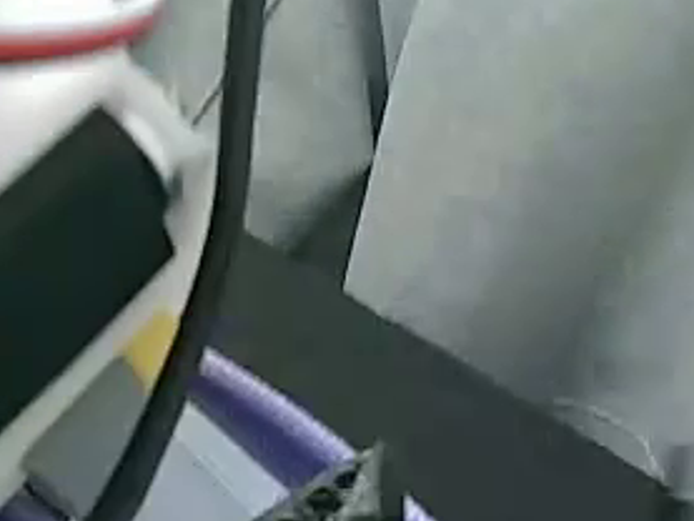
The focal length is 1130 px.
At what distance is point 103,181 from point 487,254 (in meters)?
0.555

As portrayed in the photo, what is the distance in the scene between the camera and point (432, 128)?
65.0 centimetres

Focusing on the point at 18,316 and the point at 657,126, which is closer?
the point at 18,316

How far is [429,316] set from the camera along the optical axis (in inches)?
27.29

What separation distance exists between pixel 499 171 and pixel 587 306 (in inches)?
3.93

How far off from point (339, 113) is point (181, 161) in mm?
589

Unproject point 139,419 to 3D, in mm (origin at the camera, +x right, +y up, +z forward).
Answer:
(-24, -19, 138)

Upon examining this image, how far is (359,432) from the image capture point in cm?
41.8

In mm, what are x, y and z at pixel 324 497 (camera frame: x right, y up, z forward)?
(-2, -25, 122)

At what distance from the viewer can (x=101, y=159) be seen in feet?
0.367

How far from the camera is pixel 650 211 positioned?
617 mm

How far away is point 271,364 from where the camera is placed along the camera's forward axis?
0.445 m

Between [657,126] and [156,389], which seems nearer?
[156,389]

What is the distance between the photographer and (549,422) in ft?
1.451

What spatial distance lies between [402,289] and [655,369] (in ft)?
0.529

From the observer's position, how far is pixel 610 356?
0.663 metres

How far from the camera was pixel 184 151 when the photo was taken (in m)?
0.121

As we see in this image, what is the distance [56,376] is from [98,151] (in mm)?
25

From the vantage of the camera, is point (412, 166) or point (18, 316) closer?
point (18, 316)

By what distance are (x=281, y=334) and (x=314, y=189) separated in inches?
10.63

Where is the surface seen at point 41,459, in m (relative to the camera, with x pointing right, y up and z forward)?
(-0.033, -0.022, 0.128)
